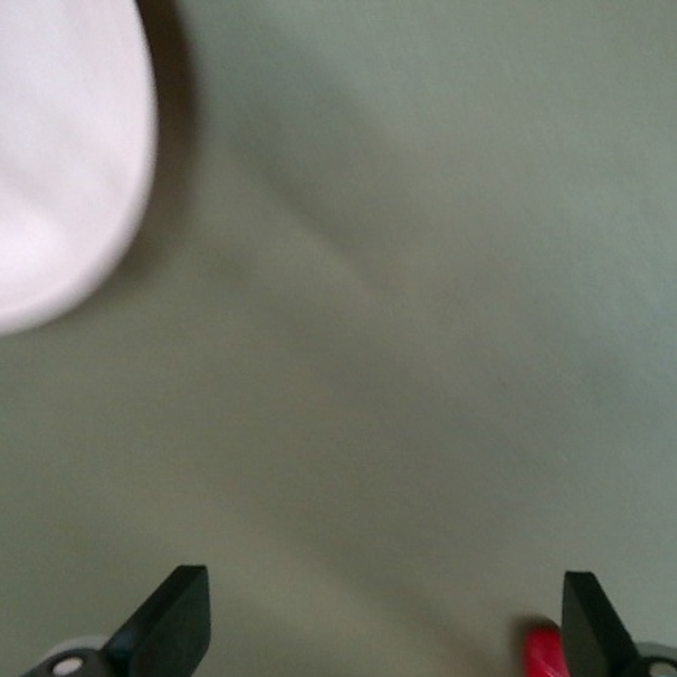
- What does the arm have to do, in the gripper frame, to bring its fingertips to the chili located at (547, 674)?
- 7.9 cm right, then 11.9 cm down, then 16.2 cm forward
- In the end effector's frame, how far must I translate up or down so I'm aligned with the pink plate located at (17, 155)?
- 14.1 cm up
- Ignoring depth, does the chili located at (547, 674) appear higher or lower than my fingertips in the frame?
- lower
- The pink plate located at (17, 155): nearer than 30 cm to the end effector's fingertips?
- yes
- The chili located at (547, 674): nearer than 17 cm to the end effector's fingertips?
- no
